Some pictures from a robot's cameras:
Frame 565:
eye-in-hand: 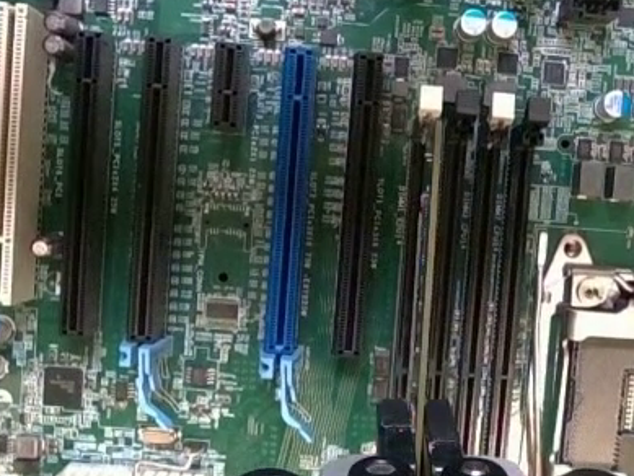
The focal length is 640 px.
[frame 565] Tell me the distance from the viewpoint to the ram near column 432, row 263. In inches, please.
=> 7.5
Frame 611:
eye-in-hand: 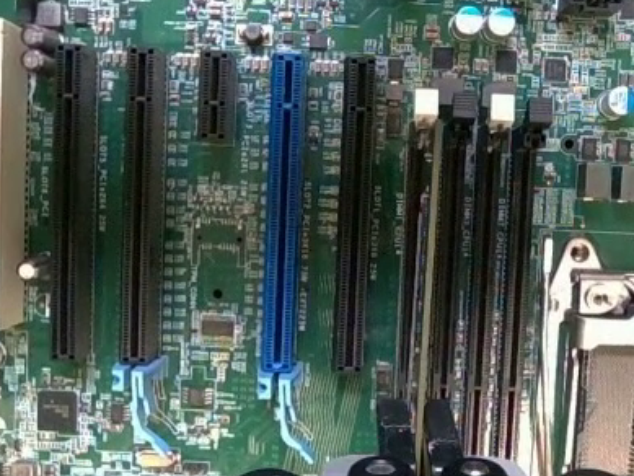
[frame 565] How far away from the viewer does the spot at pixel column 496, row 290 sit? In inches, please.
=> 7.6
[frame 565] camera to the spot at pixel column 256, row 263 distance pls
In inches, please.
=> 7.9
